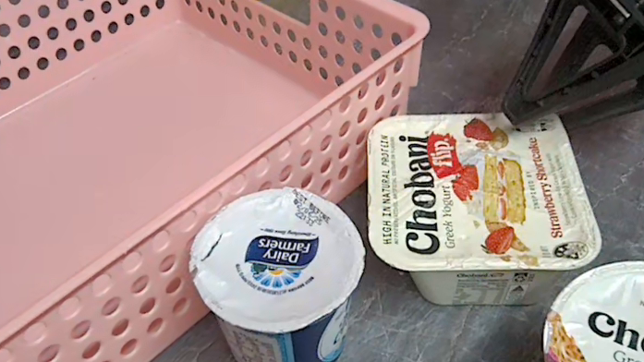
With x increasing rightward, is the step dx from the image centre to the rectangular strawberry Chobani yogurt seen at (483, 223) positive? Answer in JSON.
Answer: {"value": "yes"}
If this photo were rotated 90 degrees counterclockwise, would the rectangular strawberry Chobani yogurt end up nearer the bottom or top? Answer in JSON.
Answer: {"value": "top"}
